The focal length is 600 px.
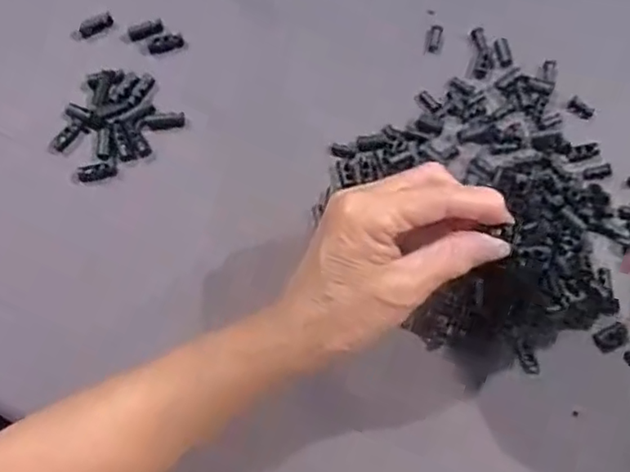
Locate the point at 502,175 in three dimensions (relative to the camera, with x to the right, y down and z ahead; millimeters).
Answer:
(117, -37, 382)

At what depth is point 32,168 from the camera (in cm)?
43.5

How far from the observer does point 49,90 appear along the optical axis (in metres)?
0.433

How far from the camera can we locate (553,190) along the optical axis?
0.374m

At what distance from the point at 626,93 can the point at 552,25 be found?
68mm

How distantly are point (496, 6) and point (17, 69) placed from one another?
0.330 metres

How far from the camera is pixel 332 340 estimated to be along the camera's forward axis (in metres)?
0.287

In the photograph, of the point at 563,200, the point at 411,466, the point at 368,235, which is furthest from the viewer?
the point at 563,200

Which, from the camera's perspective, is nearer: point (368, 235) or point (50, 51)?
point (368, 235)

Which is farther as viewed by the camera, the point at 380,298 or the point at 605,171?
the point at 605,171

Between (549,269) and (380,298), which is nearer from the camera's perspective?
(380,298)

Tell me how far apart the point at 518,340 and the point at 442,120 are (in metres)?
0.151

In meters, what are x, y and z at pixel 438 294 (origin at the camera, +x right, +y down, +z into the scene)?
(0.073, 0.035, 0.353)

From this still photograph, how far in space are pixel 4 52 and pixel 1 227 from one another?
121 mm

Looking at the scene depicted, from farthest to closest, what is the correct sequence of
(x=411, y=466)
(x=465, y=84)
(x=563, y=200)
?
1. (x=465, y=84)
2. (x=563, y=200)
3. (x=411, y=466)

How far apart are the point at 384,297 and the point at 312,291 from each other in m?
0.034

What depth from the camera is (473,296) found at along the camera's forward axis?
351 mm

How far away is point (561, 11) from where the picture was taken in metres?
0.430

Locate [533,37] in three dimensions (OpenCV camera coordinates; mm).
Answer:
(149, -134, 423)

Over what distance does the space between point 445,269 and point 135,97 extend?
243 millimetres

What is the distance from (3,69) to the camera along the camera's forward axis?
0.391 meters

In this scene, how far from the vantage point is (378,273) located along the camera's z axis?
0.929ft

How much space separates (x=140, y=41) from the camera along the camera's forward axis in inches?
16.76
